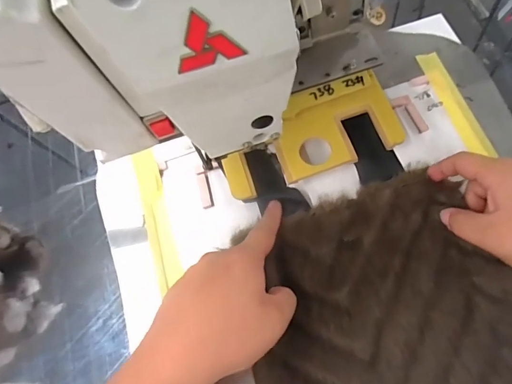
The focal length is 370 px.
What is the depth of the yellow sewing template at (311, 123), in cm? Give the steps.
Edges: (222, 165), (390, 103)
Real span ≈ 18.4 cm
Span in pixels = √((390 − 222)² + (165 − 103)²) = 179 px
Distance from the camera = focal length × real span / span in pixels = 370 × 18.4 / 179 = 38.0 cm
